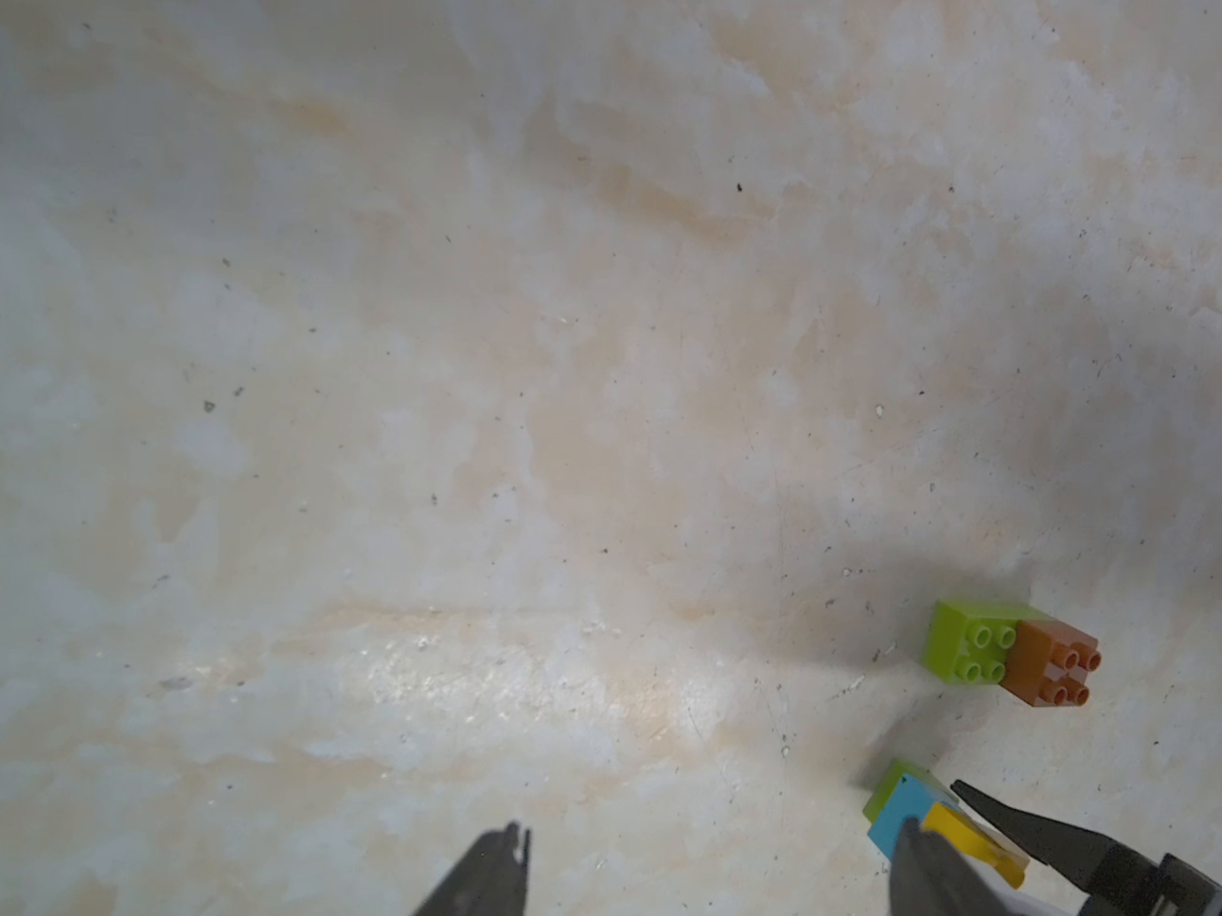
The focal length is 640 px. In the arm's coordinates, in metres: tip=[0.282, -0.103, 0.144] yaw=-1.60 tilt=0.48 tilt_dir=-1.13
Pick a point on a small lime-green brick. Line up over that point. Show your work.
Small lime-green brick: at (887, 783)
Going straight down, the gripper lands at: (522, 552)
Gap right in the picture ~ 0.162 m
Gap up in the picture ~ -0.132 m
Picture right, in the arm's axes = (cos(yaw), sin(yaw)) = (cos(-1.60), sin(-1.60)) = (-0.029, -1.000)
Picture up, in the arm's axes = (-sin(yaw), cos(yaw)) = (1.000, -0.029)
Move = gap right * picture right + gap up * picture up = 0.162 * (-0.029, -1.000) + (-0.132) * (1.000, -0.029) = (-0.137, -0.158) m
Target = tip + move = (0.282, -0.103) + (-0.137, -0.158) = (0.145, -0.261) m
Distance to move = sqrt((-0.137)**2 + (-0.158)**2) = 0.209 m
Lined up to begin with (within 0.02 m)? 0.209 >= 0.02, so no
